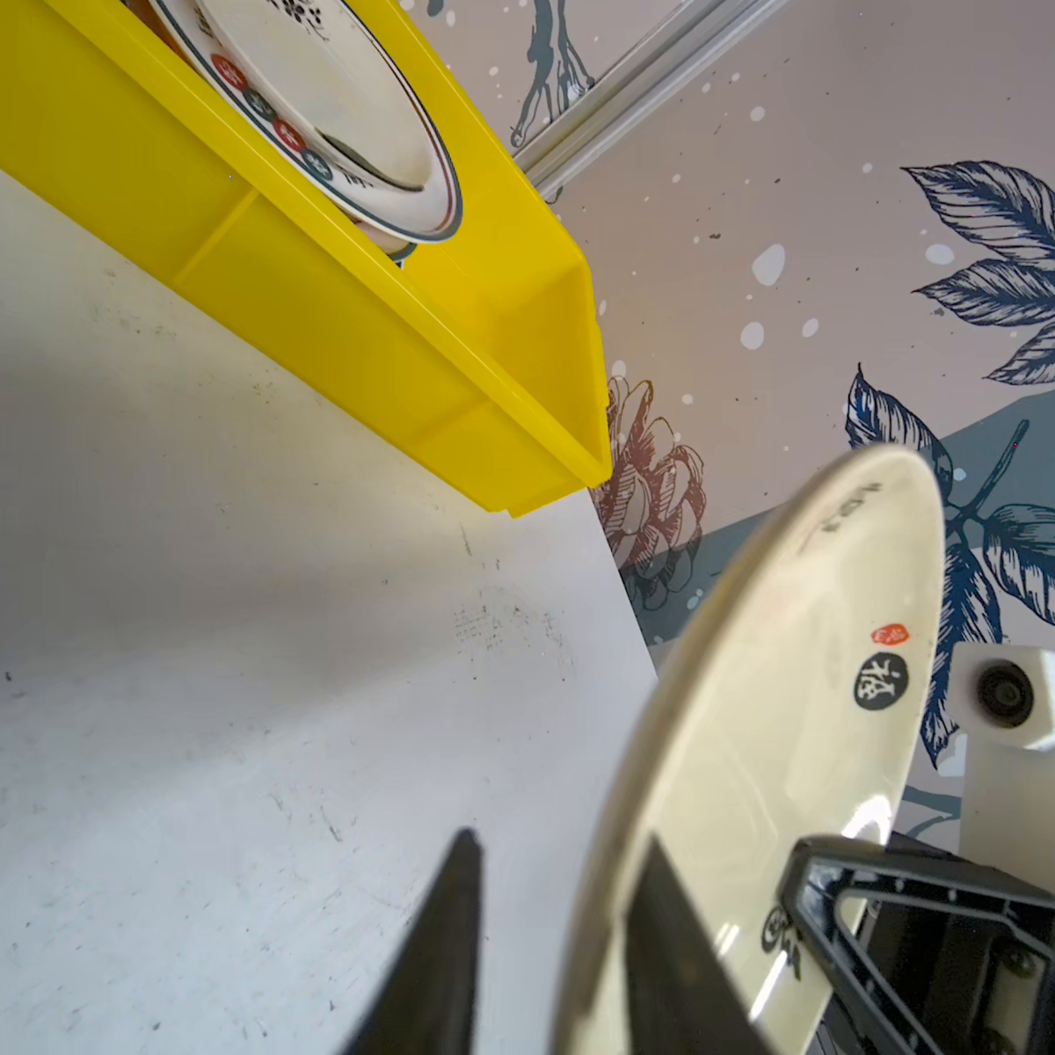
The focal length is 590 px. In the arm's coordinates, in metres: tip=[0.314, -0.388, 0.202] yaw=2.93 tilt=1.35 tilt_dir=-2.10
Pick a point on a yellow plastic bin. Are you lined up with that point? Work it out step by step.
Yellow plastic bin: at (450, 345)
Where the gripper would land if it went straight down: (51, 951)
Gap right in the picture ≈ 0.029 m
Gap up in the picture ≈ 0.240 m
Picture right, in the arm's axes = (cos(yaw), sin(yaw)) = (cos(2.93), sin(2.93)) = (-0.978, 0.210)
Picture up, in the arm's axes = (-sin(yaw), cos(yaw)) = (-0.210, -0.978)
Move = gap right × picture right + gap up × picture up = 0.029 × (-0.978, 0.210) + 0.240 × (-0.210, -0.978) = (-0.079, -0.229) m
Goal = tip + move = (0.314, -0.388) + (-0.079, -0.229) = (0.235, -0.617) m
Length of the move = √((-0.079)² + (-0.229)²) = 0.242 m
Lined up (within 0.02 m)? 0.242 ≥ 0.02, so no
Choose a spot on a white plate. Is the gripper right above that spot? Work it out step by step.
White plate: at (415, 214)
Where the gripper would land if it went straight down: (51, 951)
Gap right in the picture ≈ -0.006 m, after correcting for the viewing angle (in raw pixels, the point is right of the landing spot)
Gap up in the picture ≈ 0.325 m
Picture right, in the arm's axes = (cos(yaw), sin(yaw)) = (cos(2.93), sin(2.93)) = (-0.978, 0.210)
Picture up, in the arm's axes = (-sin(yaw), cos(yaw)) = (-0.210, -0.978)
Move = gap right × picture right + gap up × picture up = -0.006 × (-0.978, 0.210) + 0.325 × (-0.210, -0.978) = (-0.062, -0.319) m
Goal = tip + move = (0.314, -0.388) + (-0.062, -0.319) = (0.252, -0.707) m
Length of the move = √((-0.062)² + (-0.319)²) = 0.325 m
Lined up (within 0.02 m)? 0.325 ≥ 0.02, so no
